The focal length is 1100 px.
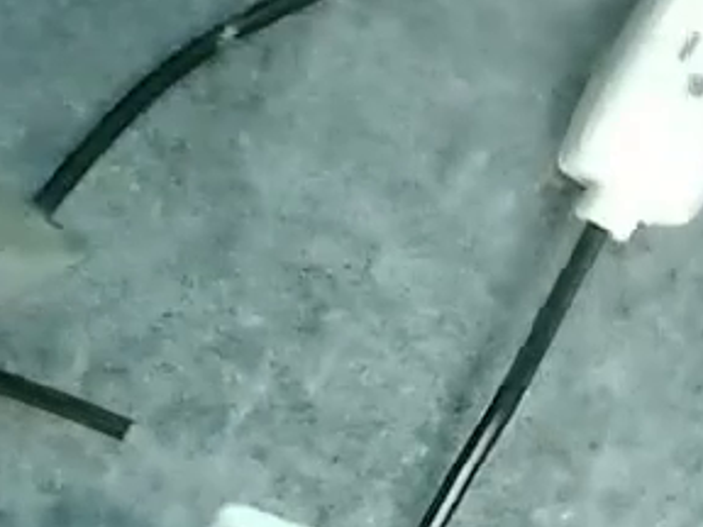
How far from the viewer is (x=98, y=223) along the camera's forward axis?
0.224 metres

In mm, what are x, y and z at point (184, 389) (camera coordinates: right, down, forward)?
(-35, 26, 227)

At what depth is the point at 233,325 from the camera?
22.7 cm

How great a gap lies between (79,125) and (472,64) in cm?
8.0

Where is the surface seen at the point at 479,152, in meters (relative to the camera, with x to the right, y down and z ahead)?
(0.026, -0.023, 0.230)

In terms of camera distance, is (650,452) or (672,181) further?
(650,452)

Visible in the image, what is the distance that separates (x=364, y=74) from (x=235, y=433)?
78 millimetres

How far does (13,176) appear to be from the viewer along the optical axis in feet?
0.729

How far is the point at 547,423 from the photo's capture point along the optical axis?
233 mm

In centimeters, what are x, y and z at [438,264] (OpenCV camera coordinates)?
(1.8, 0.0, 23.0)

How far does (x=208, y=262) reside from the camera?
0.226m

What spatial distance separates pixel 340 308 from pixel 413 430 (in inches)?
1.20

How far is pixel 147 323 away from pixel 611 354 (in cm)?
9.8

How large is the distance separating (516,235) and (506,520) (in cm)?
6.1

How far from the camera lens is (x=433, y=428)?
0.759 ft

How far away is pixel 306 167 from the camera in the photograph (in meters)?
0.227

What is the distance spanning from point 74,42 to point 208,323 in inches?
2.37

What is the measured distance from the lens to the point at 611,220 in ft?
0.714

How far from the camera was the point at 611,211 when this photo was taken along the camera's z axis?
21.7 centimetres

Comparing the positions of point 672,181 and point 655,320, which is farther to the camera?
point 655,320
